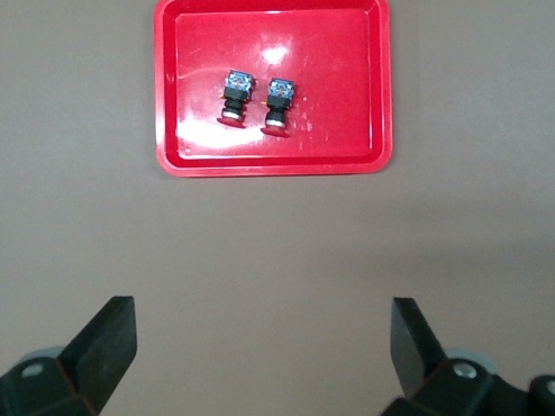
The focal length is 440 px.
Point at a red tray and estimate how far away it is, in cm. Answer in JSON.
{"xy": [321, 37], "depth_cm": 64.1}
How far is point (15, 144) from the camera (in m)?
0.644
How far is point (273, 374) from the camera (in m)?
0.636
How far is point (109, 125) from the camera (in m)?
0.643
